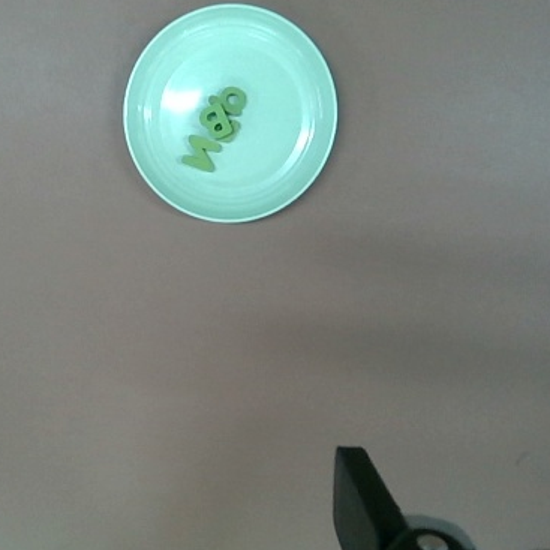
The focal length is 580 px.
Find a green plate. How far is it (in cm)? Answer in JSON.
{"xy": [219, 47], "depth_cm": 54.9}
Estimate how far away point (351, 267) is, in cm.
58.7
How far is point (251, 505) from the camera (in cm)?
64.0
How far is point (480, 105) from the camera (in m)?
0.552
